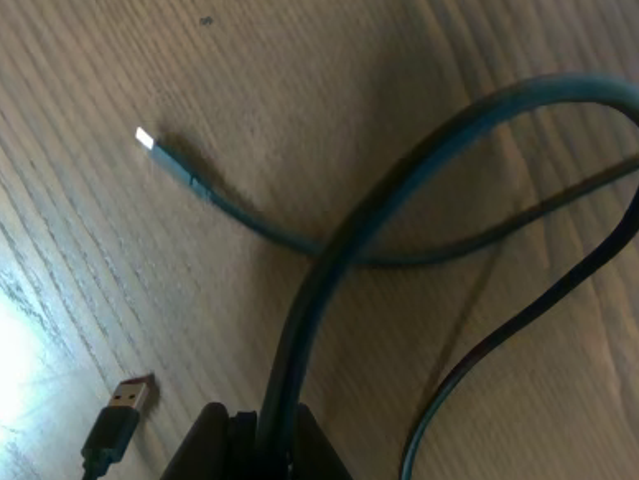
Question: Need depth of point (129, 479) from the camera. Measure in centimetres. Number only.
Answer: 19.4

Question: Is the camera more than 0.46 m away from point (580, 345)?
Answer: No

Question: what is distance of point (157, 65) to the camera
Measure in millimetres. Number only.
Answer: 193

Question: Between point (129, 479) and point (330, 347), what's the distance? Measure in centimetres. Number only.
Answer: 9.2

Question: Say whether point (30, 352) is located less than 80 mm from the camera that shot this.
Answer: No

